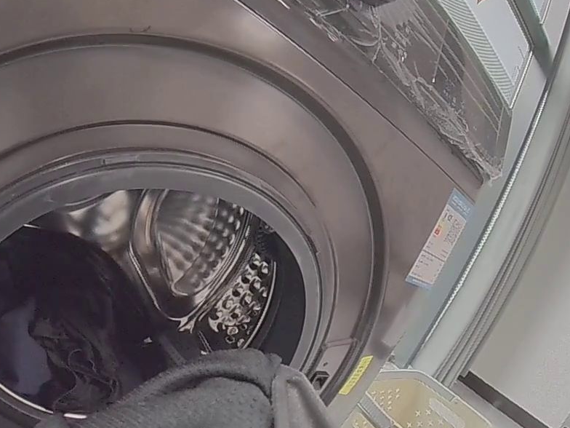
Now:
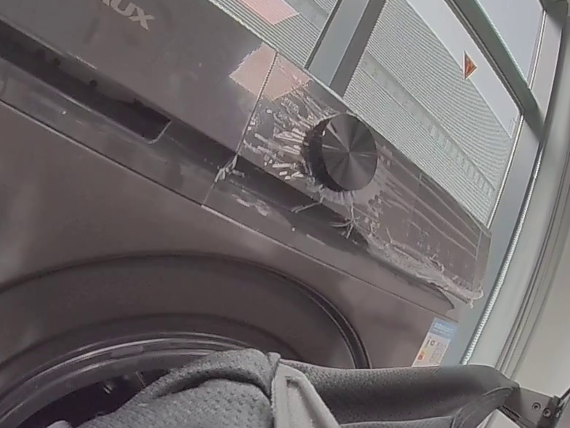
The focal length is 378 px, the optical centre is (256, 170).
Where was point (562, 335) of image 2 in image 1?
[552, 275]
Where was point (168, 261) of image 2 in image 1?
[174, 52]
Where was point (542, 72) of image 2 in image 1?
[556, 9]
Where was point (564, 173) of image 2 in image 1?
[569, 113]
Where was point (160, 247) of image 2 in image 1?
[167, 29]
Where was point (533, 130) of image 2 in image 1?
[541, 66]
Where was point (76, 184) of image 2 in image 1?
out of view
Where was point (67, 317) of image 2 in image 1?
[52, 112]
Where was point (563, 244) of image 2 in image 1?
[560, 185]
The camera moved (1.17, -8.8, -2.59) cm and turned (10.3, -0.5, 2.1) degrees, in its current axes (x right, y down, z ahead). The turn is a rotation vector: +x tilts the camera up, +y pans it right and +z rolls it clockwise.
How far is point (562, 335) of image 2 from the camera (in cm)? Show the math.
In image 1: (552, 275)
Lens distortion: too large to triangulate
Depth by eye: about 174.2 cm
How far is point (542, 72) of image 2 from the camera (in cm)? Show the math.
In image 1: (556, 9)
Lens distortion: too large to triangulate
Depth by eye: about 201.5 cm
